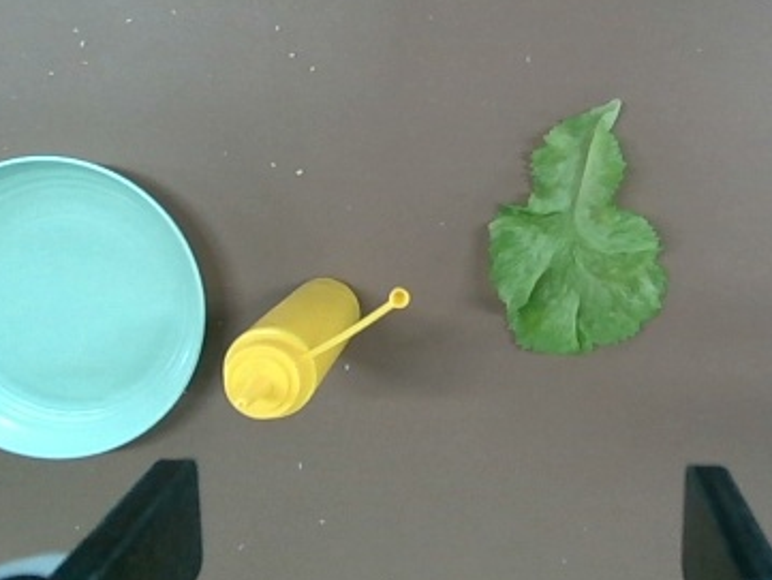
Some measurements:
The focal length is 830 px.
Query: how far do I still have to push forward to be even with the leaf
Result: 37 centimetres
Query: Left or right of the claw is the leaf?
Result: right
